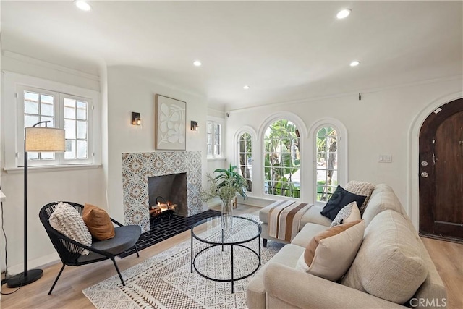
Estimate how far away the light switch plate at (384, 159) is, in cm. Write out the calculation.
Endpoints: (377, 158), (392, 158)
Physical size ≈ 24.3 cm
Apparent size = 392 - 377 = 15 px
Focal length ≈ 220 px
Depth = focal length * physical size / apparent size = 220 * 24.3 / 15 = 356.4 cm
